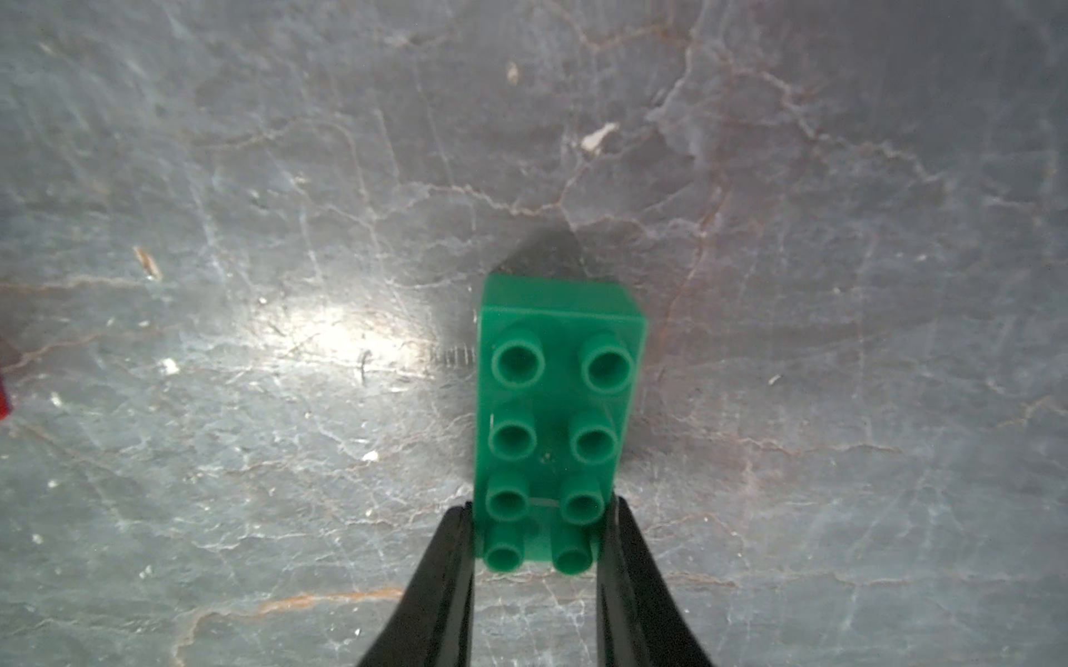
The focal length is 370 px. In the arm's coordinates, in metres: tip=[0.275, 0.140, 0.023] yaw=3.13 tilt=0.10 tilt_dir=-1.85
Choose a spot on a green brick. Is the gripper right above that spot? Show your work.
Green brick: pixel (561, 332)
Spot straight below the gripper: (528, 535)
Gap right in the picture ≈ 0.005 m
Gap up in the picture ≈ 0.054 m
Picture right, in the arm's axes = (cos(yaw), sin(yaw)) = (cos(3.13), sin(3.13)) = (-1.000, 0.012)
Picture up, in the arm's axes = (-sin(yaw), cos(yaw)) = (-0.012, -1.000)
Move = gap right × picture right + gap up × picture up = 0.005 × (-1.000, 0.012) + 0.054 × (-0.012, -1.000) = (-0.006, -0.054) m
Goal = tip + move = (0.275, 0.140) + (-0.006, -0.054) = (0.269, 0.086) m
Distance to move = √((-0.006)² + (-0.054)²) = 0.054 m
Lined up (within 0.02 m)? 0.054 ≥ 0.02, so no
